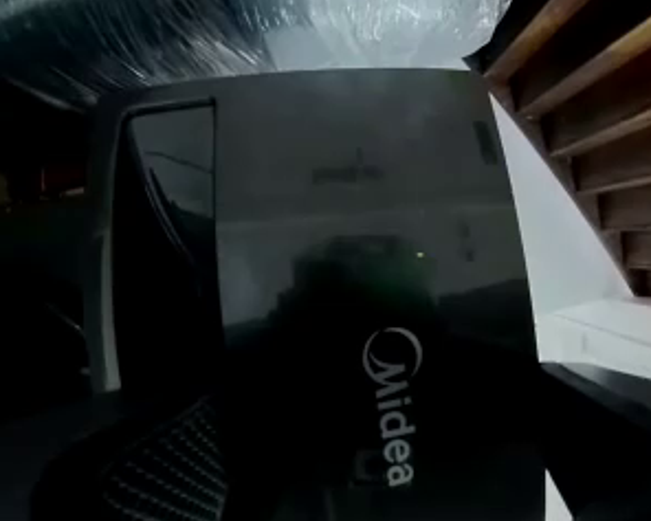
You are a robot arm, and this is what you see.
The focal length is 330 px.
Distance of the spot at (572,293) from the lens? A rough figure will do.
5 ft
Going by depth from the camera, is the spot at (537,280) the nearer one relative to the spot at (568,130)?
no
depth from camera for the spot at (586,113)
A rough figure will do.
4 ft
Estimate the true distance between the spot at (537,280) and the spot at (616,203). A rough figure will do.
2 ft
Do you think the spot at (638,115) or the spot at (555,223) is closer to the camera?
the spot at (638,115)
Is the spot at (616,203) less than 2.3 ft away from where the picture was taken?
no
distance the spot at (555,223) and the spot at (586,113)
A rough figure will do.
2 ft
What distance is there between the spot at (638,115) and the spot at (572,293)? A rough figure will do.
4 ft
